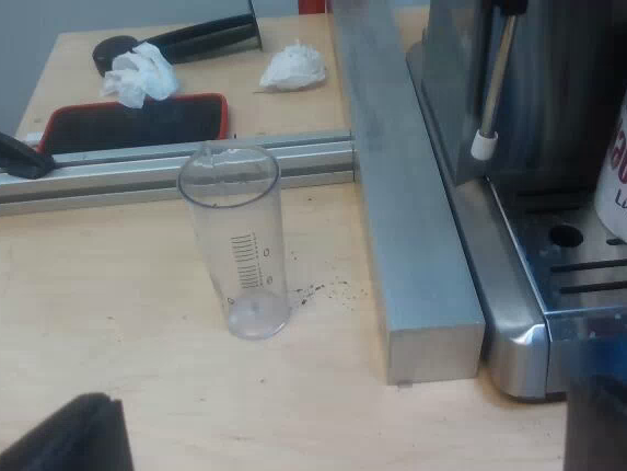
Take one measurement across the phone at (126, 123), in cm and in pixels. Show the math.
True size ≈ 14.9 cm
Edges: (44, 131), (226, 115)
Size in pixels = sqrt((226 - 44)^2 + (131 - 115)^2) = 183 px
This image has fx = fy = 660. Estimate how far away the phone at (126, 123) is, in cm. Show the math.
Depth = focal length * true size / size in pixels = 660 * 14.9 / 183 = 53.7 cm
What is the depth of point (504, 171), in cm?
41.1
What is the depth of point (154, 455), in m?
0.358
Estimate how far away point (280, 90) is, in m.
0.593
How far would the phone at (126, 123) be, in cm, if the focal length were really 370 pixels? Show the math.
Depth = focal length * true size / size in pixels = 370 * 14.9 / 183 = 30.1 cm
